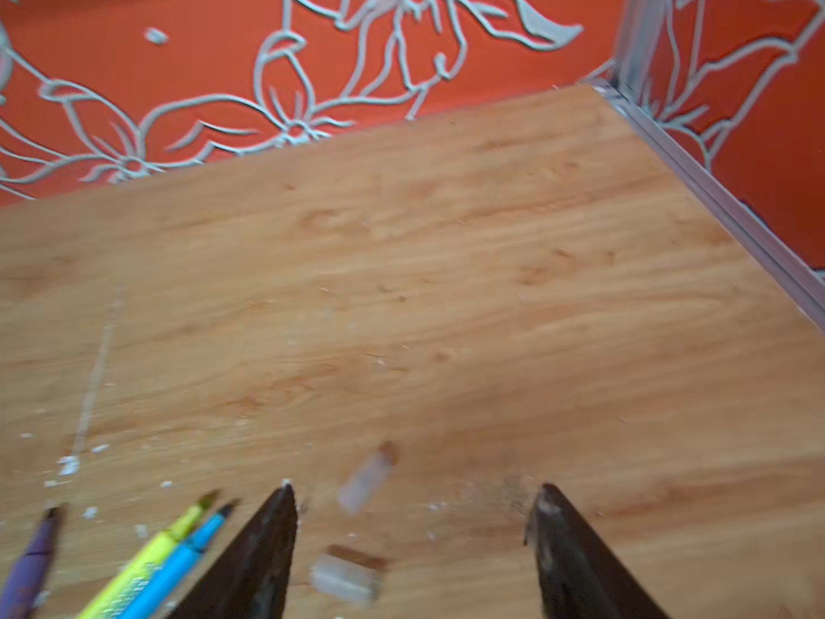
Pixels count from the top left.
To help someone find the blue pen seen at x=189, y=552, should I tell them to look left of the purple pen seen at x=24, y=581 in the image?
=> No
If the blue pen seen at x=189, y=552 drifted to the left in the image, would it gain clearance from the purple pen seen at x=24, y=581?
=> No
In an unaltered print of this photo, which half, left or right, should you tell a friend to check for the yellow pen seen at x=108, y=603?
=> Left
